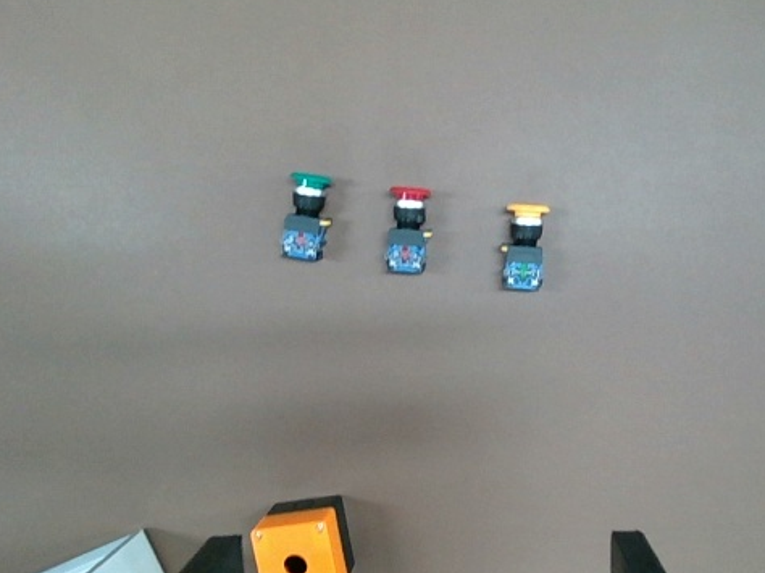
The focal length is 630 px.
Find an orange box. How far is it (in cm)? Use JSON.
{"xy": [299, 552], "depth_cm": 56.6}
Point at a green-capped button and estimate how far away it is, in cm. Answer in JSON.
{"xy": [307, 217], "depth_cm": 56.6}
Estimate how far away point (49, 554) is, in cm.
64.4
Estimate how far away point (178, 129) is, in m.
0.588
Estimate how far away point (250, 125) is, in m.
0.584
